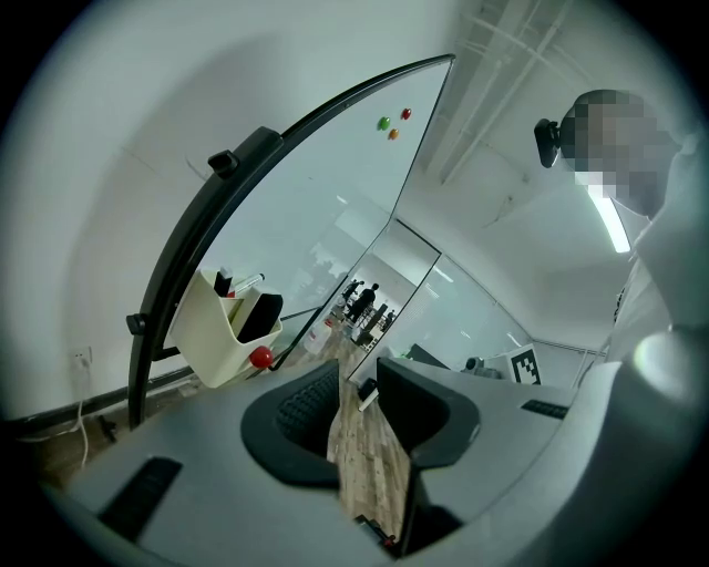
- whether the box at (214,329) is farther from the viewer than the spot at pixel (376,275)
Reply YES or NO.
= NO
- How far is the spot at pixel (388,141) from me, looking through this camera in meters? Leave out the unit.
= 0.34
- From this vantage point, how far off is the spot at pixel (254,169) in meters? Leave out the unit.
= 0.13
- Looking at this photo, what's the depth of the spot at pixel (322,336) in meters? Leave out the unit.
= 2.25
- Please tell me the depth of the spot at pixel (494,310) as seen from the camera. Give it in meters. Leave out the unit.
= 2.24
- Give me the range from the camera to the spot at pixel (274,325). Give it in meters. Leave out the unit.
= 0.23
- Camera distance of the spot at pixel (456,340) in meters? Leave out the unit.
= 2.22
- How far is it from the box at (214,329) over to the spot at pixel (254,169) in meters? Leave out the unit.
= 0.17
